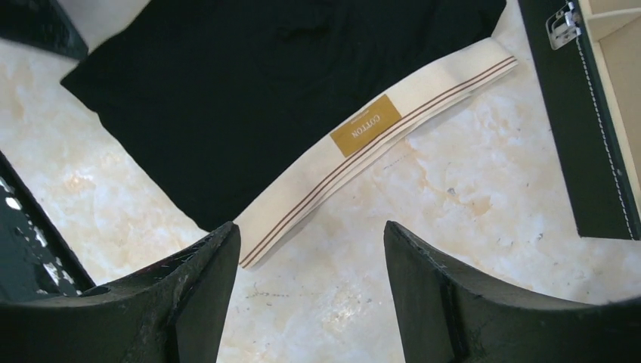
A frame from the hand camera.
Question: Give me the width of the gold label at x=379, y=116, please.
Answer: 2.3 centimeters

